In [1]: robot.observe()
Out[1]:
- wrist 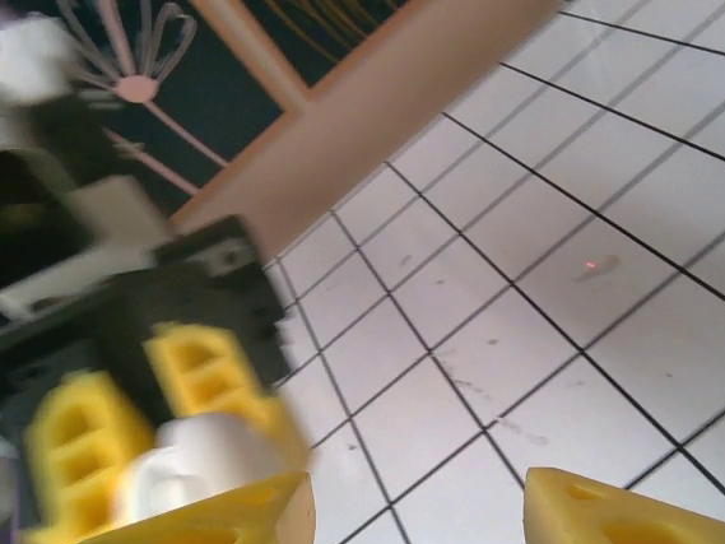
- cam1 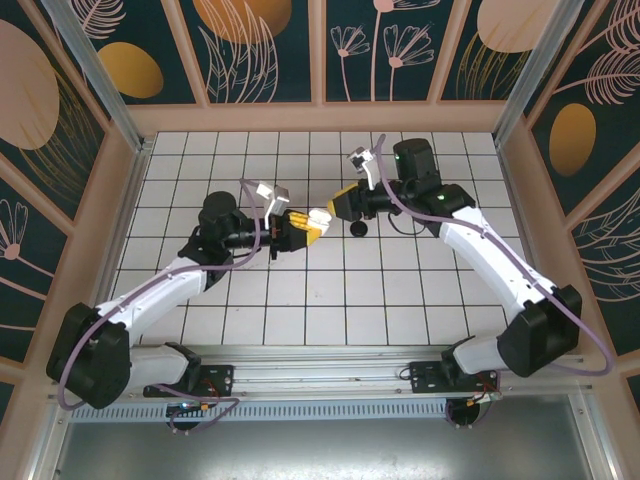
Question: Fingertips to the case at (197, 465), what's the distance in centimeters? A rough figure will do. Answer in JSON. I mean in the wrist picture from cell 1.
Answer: {"estimate_cm": 5}

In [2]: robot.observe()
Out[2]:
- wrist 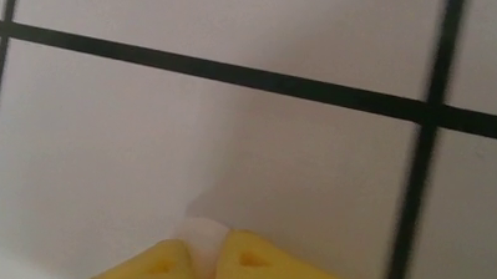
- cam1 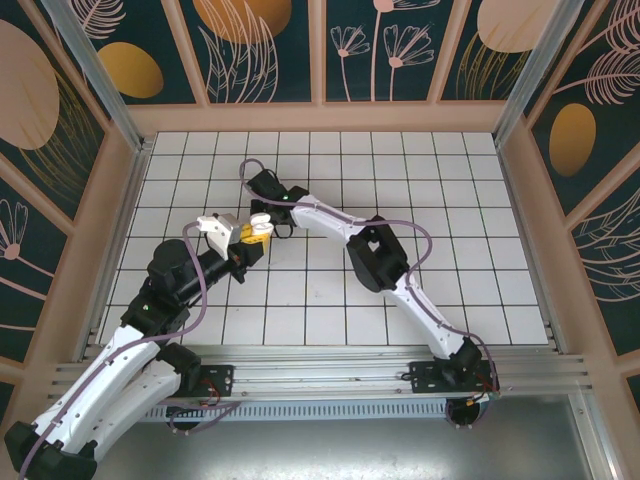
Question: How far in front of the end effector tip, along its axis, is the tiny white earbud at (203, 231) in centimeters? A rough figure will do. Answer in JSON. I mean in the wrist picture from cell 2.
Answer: {"estimate_cm": 1}

